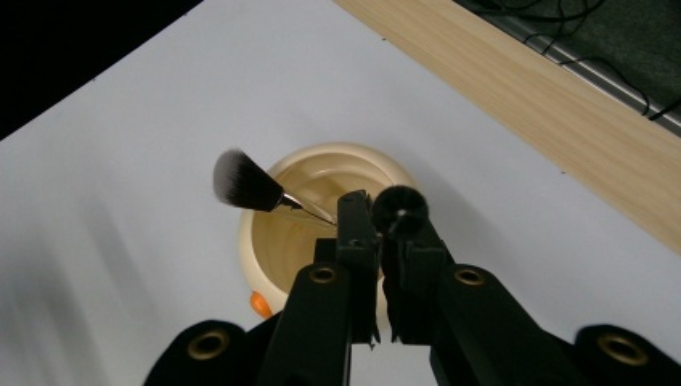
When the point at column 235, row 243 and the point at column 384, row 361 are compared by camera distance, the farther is the point at column 235, row 243.
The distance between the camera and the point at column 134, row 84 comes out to 380 mm.
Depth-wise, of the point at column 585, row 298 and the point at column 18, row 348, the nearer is the point at column 585, row 298.
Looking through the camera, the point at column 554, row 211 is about 252 mm away.
